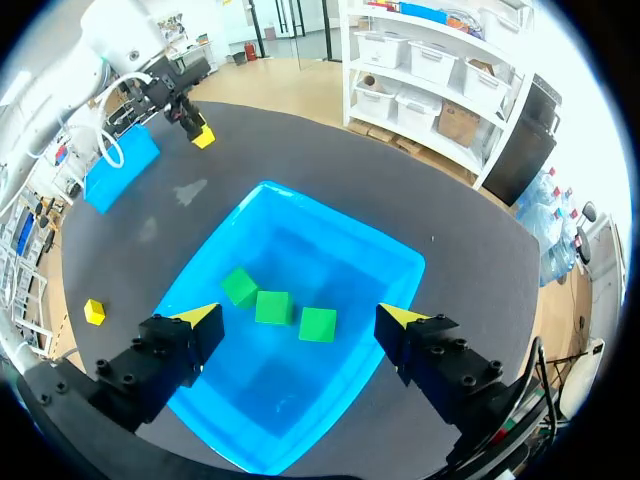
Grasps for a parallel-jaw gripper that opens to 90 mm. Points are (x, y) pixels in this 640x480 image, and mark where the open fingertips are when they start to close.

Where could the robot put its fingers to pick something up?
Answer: [[278, 282], [279, 342]]

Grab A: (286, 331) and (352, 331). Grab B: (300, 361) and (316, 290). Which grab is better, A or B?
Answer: B

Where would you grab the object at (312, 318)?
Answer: [[312, 291], [320, 362]]

